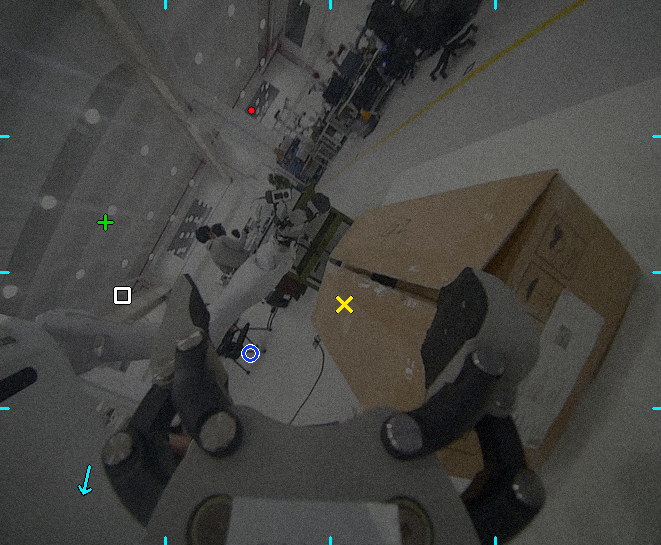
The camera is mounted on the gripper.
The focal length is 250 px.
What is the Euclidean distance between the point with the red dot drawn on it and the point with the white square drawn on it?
roughly 5.35 m

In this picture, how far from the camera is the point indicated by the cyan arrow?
roughly 0.27 m

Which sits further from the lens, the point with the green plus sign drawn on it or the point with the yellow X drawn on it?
the point with the green plus sign drawn on it

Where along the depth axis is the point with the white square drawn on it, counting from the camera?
roughly 5.57 m

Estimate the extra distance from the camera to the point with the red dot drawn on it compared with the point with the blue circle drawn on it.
roughly 1.84 m

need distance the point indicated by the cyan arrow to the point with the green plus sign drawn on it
roughly 5.69 m

